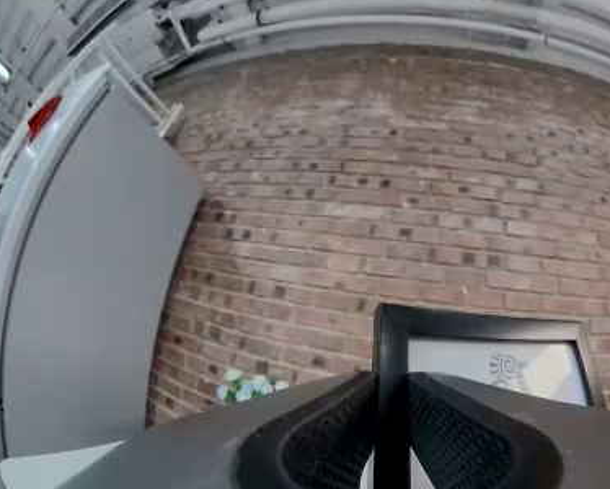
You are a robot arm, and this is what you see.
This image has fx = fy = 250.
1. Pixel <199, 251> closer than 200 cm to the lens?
Yes.
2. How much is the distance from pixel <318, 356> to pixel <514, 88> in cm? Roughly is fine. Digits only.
133
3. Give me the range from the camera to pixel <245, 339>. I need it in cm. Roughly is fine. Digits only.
76
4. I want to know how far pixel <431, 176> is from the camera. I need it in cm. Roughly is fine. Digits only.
72
